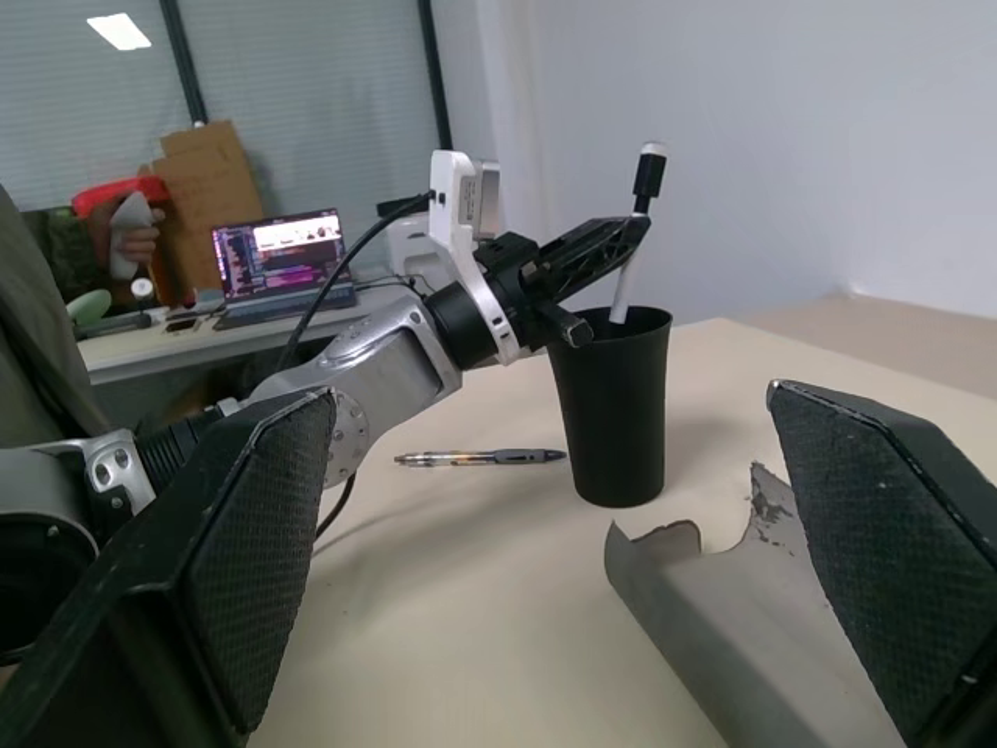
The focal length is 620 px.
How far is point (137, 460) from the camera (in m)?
0.289
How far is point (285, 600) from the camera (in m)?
0.077
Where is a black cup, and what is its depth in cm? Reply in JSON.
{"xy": [611, 381], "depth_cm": 36.5}
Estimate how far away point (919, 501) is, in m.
0.066
